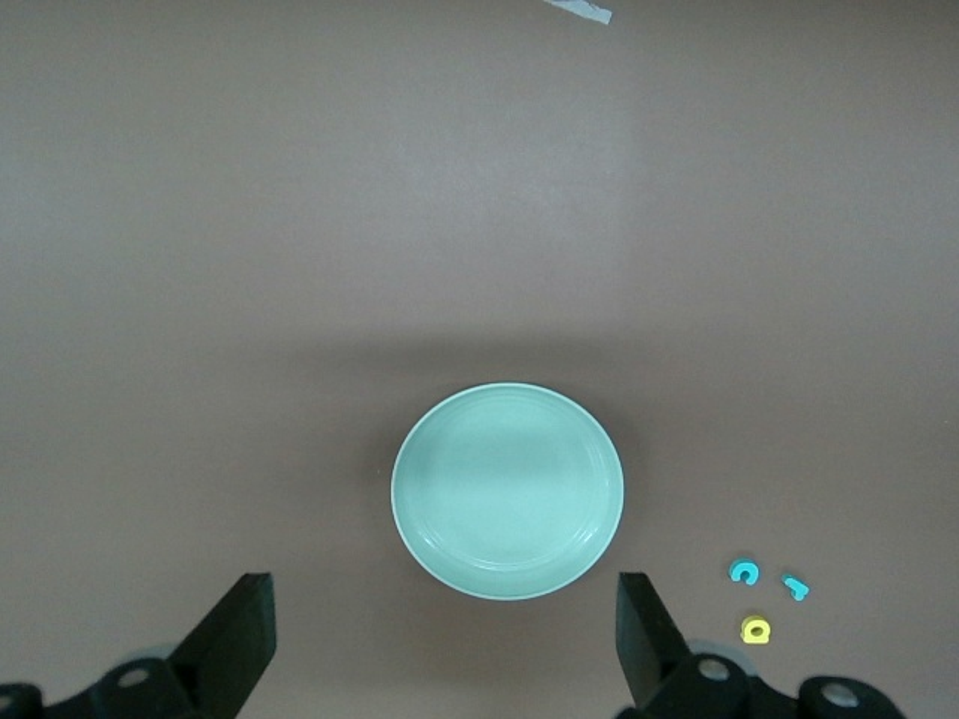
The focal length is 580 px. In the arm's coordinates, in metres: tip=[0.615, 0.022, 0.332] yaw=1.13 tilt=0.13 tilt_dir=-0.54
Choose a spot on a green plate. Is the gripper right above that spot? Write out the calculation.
Green plate: at (507, 475)
Where the gripper would land: (476, 352)
Offset right in the image ≈ 0.024 m
Offset up in the image ≈ -0.110 m
Image right, in the arm's axes = (cos(yaw), sin(yaw)) = (cos(1.13), sin(1.13)) = (0.427, 0.904)
Image up, in the arm's axes = (-sin(yaw), cos(yaw)) = (-0.904, 0.427)
Move = offset right × image right + offset up × image up = 0.024 × (0.427, 0.904) + (-0.110) × (-0.904, 0.427) = (0.110, -0.025) m
New position = tip + move = (0.615, 0.022) + (0.110, -0.025) = (0.725, -0.003) m
Length of the move = √(0.110² + (-0.025)²) = 0.113 m
Lined up (within 0.02 m)? 0.113 ≥ 0.02, so no
